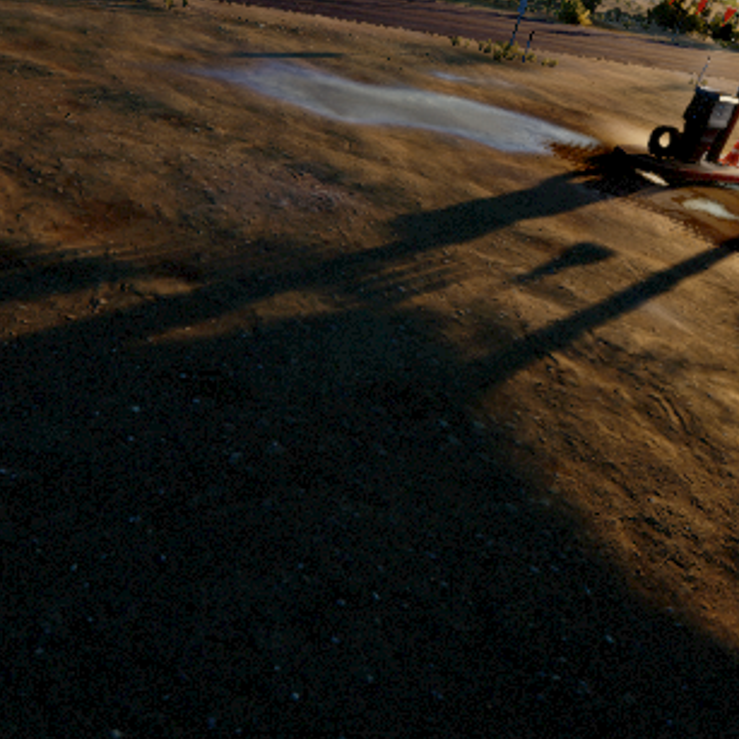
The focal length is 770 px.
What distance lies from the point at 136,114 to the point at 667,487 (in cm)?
909

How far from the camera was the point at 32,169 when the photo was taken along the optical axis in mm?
8843

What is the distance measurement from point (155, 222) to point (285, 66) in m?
9.20

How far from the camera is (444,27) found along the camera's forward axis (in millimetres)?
25839

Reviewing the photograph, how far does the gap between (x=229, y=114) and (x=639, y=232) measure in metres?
6.91

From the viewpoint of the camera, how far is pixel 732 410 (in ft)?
26.7

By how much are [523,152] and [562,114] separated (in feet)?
15.4

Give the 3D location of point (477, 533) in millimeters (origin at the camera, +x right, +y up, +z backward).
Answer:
(747, -1132, -5680)

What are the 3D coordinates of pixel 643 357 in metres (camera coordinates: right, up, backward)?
(2.93, 0.16, -8.57)

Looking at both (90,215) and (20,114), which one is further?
(20,114)

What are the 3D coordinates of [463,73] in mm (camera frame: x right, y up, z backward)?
(2496, 7960, -20149)

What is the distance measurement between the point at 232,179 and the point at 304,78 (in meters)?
6.79

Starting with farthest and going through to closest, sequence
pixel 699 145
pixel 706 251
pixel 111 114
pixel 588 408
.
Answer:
pixel 699 145 → pixel 706 251 → pixel 111 114 → pixel 588 408

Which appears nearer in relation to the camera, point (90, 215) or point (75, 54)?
point (90, 215)

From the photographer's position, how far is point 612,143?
1767 centimetres

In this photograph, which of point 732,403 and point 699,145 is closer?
point 732,403

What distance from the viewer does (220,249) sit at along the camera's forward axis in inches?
330

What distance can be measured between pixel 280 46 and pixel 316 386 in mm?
13568

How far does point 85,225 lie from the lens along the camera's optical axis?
8.07m

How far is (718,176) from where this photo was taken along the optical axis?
16812 millimetres

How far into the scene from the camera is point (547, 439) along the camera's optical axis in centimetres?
692

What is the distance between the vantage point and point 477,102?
17.8 meters

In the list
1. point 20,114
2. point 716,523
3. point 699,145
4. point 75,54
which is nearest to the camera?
point 716,523
